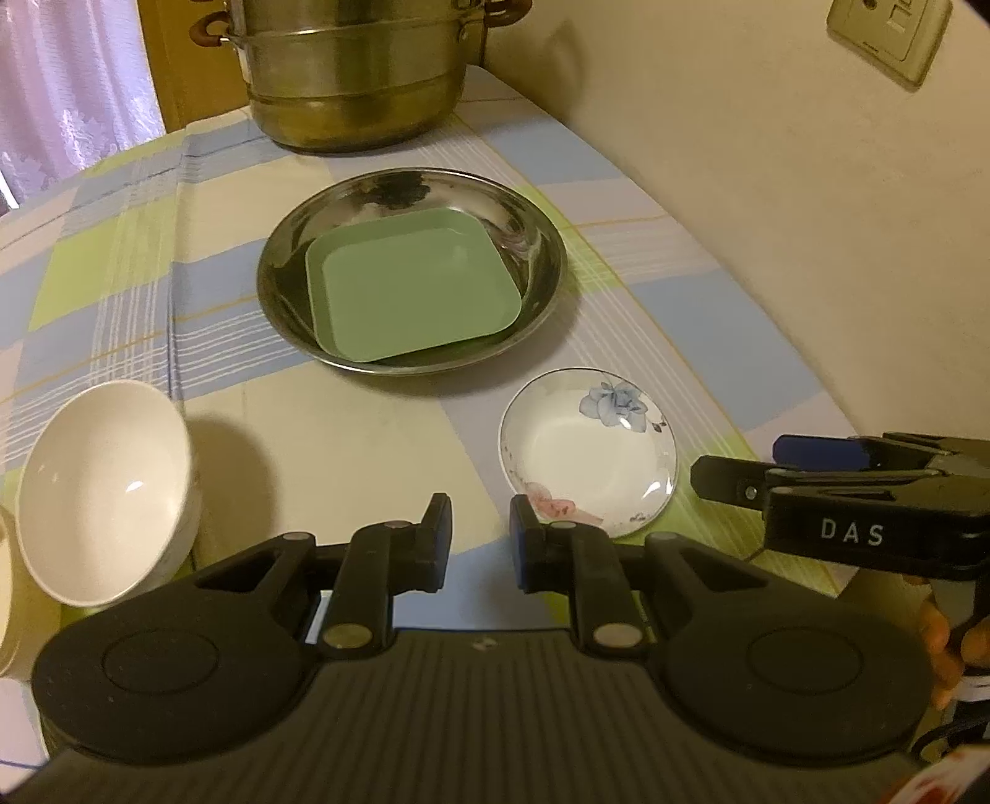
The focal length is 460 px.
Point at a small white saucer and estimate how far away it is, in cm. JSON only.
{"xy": [588, 451], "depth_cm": 27.1}
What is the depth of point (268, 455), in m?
0.250
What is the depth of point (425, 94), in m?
0.403
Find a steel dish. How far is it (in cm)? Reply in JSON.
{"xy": [545, 242], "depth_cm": 32.1}
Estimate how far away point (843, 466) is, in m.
0.178
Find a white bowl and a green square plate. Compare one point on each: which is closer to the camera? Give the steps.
White bowl: pixel (104, 488), depth: about 19.7 cm
Green square plate: pixel (414, 285), depth: about 32.7 cm
Compare the depths: 19.7 < 32.7
Answer: white bowl
